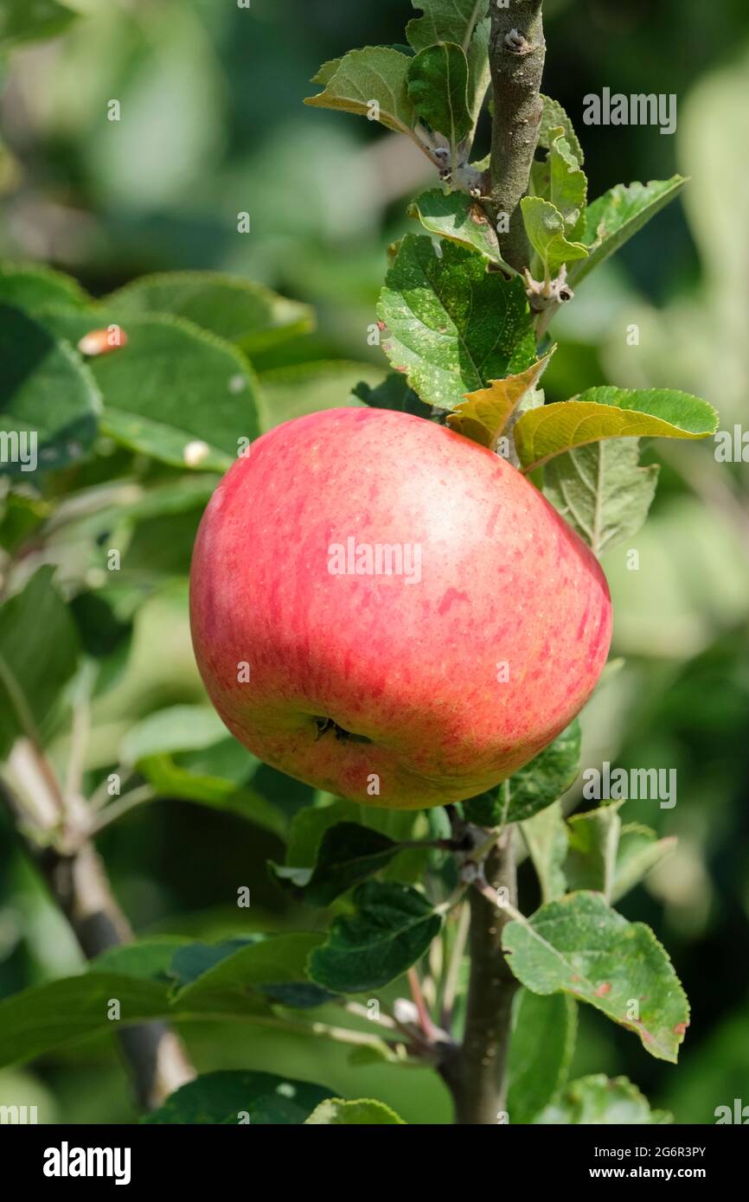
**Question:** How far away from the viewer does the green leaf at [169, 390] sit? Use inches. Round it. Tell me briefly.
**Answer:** The depth of the green leaf at [169, 390] is 20 inches.

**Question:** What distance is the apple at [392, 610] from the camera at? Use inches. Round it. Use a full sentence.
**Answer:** From the lens, the apple at [392, 610] is about 14 inches away.

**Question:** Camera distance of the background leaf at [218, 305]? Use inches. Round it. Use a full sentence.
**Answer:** Seen from the camera, the background leaf at [218, 305] lies at a depth of 21 inches.

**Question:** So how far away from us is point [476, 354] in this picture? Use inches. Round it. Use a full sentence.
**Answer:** In this image, the depth of point [476, 354] is roughly 15 inches.

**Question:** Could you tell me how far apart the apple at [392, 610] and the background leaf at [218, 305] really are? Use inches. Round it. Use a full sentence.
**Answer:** The vector from the apple at [392, 610] to the background leaf at [218, 305] has a length of 8 inches.

